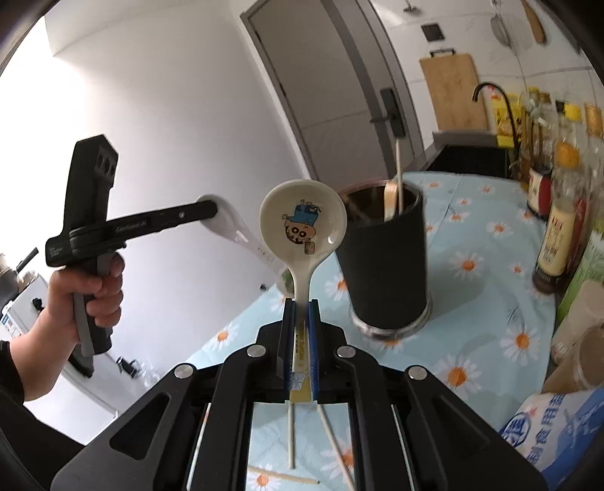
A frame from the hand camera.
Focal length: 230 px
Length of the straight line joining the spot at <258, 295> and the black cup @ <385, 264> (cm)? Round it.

Straight line: 160 cm.

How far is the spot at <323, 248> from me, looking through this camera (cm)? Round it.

It's 11 cm away.

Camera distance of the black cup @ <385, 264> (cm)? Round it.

It's about 20 cm away.

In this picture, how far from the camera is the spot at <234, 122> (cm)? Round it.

132 cm from the camera.

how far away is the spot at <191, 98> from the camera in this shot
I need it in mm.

The camera is 1095 mm from the spot at <191, 98>.

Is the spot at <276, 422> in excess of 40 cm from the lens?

No.

